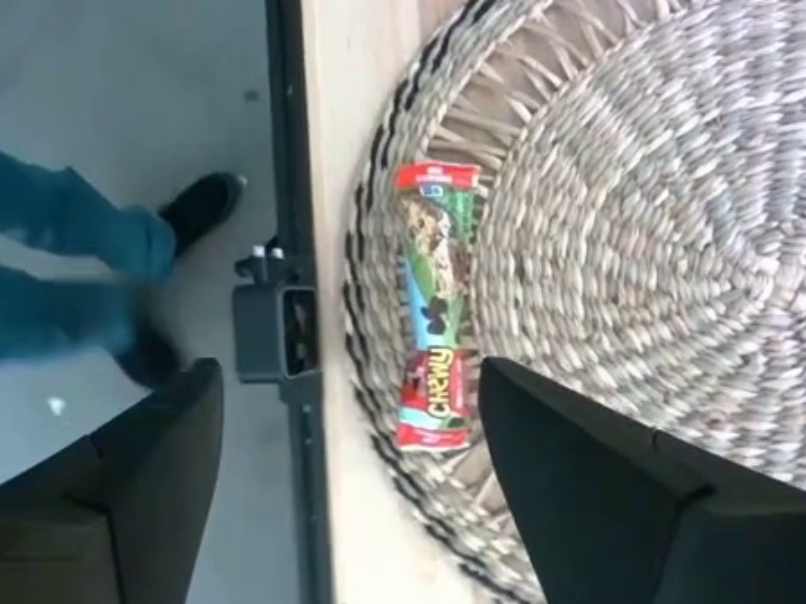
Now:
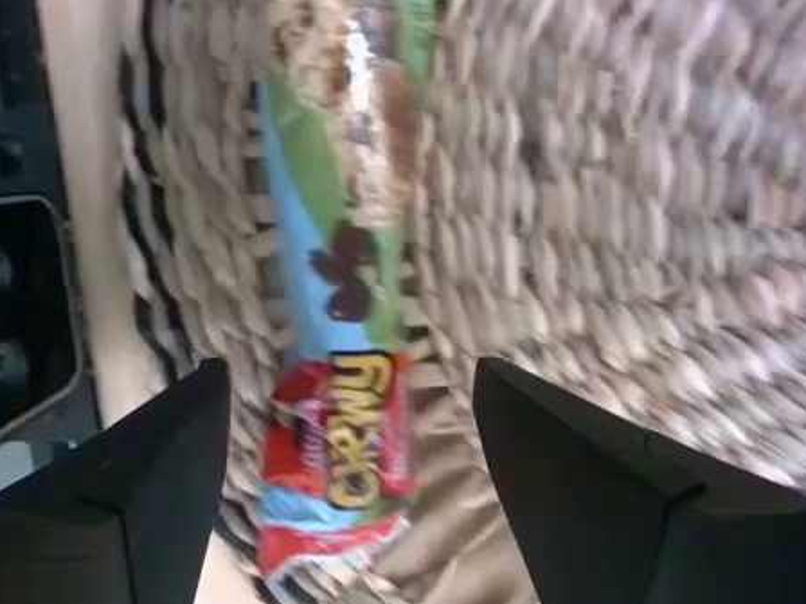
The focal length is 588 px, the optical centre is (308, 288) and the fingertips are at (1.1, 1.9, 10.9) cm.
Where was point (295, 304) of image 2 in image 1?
[415, 331]
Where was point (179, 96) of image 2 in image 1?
[370, 250]
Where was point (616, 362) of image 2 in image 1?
[567, 368]
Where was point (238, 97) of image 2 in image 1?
[394, 250]
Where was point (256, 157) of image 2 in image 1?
[401, 274]
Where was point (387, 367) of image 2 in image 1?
[452, 354]
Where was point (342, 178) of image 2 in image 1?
[434, 281]
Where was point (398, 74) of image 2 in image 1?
[456, 243]
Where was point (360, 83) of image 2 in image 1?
[441, 247]
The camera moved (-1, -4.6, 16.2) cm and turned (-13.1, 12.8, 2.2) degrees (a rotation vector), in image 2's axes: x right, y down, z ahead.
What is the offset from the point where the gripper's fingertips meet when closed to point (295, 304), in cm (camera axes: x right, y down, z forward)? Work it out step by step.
Match in image 1: (415, 331)
Lens distortion: small
Without the rotation = (415, 331) rotated by (13.1, -12.8, -2.2) degrees = (281, 194)
Parallax in y = 194 - 304 = -110 px
Pixels from centre = 194 - 288 = -94 px
Depth = (focal length * move down - pixels from centre * move ahead) / parallax = (588 * (-4.6) - (-94) * 16.2) / (-110) = (-2704.8 - (-1522.8)) / (-110) = -1182 / (-110) = 10.7 cm
Right of the camera = (x - centre x) * depth / focal length = (295 - 308) * 10.7 / 588 = -0.2 cm
Down from the camera = (y - centre y) * depth / focal length = (304 - 288) * 10.7 / 588 = 0.3 cm
From the fingertips = (right, down, depth) - fingertips = (-0.2, 0.3, 10.7) - (1.1, 1.9, 10.9) = (-1.3, -1.6, -0.2) cm
Between the fingers? maybe
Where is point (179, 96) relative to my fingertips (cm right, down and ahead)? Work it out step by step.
Match in image 1: (370, 250)
Lens distortion: small
Without the rotation = (370, 250) rotated by (13.1, -12.8, -2.2) degrees = (233, 110)
Parallax in x = 233 - 179 = 54 px
Pixels from centre = 233 - 308 = -75 px
Depth = (focal length * move right - pixels from centre * move ahead) / parallax = (588 * (-1) - (-75) * 16.2) / 54 = (-588 - (-1215)) / 54 = 627 / 54 = 11.6 cm
Right of the camera = (x - centre x) * depth / focal length = (179 - 308) * 11.6 / 588 = -2.5 cm
Down from the camera = (y - centre y) * depth / focal length = (96 - 288) * 11.6 / 588 = -3.8 cm
From the fingertips = (right, down, depth) - fingertips = (-2.5, -3.8, 11.6) - (1.1, 1.9, 10.9) = (-3.6, -5.7, 0.7) cm
Between the fingers? no
